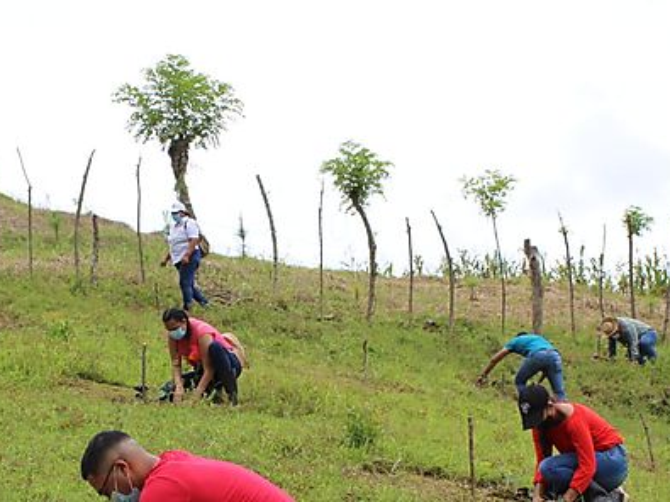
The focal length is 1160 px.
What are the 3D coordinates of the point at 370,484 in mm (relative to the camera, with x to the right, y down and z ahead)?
(270, 1787, 8911)

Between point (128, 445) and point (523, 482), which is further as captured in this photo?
point (523, 482)

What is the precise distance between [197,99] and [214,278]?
3.46 metres

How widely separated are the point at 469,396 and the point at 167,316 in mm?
6242

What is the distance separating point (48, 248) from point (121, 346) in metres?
9.51

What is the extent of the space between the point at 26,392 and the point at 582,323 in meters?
14.8

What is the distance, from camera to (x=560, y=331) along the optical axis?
71.5ft

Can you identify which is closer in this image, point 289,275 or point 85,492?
point 85,492

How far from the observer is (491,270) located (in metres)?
30.8

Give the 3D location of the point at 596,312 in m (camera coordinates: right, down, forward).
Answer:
(5.57, 1.32, 25.27)

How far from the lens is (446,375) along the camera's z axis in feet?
57.6

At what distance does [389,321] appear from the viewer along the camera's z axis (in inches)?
822

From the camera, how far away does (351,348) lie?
17987 mm

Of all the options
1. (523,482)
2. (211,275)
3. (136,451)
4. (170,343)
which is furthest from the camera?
(211,275)

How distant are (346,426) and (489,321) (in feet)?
40.0

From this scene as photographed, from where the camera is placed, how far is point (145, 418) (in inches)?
417

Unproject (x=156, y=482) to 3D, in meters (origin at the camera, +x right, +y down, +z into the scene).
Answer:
(-0.68, 0.88, 4.35)

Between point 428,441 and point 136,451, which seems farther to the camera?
point 428,441

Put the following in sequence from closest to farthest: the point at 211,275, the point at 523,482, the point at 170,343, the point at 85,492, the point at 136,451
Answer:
the point at 136,451, the point at 85,492, the point at 523,482, the point at 170,343, the point at 211,275

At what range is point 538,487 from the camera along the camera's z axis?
8.54m

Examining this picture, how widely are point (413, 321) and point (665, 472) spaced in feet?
30.9

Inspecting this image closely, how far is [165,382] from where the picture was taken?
13.2m

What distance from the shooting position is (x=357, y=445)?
33.8ft
